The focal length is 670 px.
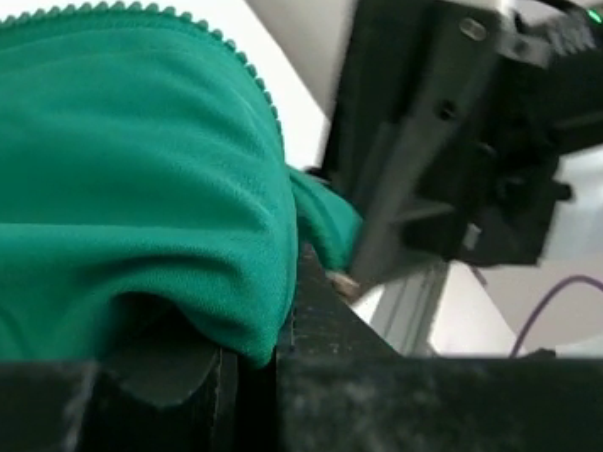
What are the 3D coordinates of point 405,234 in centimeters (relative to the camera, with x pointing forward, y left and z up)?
(26.2, -4.1, -0.3)

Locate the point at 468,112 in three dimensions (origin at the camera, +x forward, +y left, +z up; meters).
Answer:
(0.248, -0.063, 0.043)

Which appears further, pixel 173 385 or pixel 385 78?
pixel 385 78

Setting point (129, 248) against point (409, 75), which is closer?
point (129, 248)

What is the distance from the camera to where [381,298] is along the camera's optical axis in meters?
0.727

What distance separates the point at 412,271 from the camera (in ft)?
0.867

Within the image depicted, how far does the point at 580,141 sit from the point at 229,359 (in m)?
0.293

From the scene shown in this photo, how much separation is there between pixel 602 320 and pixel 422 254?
0.710 meters

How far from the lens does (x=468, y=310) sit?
2.828 feet

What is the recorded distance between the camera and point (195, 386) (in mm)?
68

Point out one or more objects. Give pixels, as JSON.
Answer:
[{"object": "zipper teeth", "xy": [95, 11]}]

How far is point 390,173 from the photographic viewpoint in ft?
0.765

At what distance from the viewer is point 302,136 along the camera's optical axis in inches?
28.95

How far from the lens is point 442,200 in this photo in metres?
0.265

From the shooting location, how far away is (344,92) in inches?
10.67

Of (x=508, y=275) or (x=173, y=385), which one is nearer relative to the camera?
(x=173, y=385)

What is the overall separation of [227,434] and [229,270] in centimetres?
2.1

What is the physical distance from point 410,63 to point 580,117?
0.118m
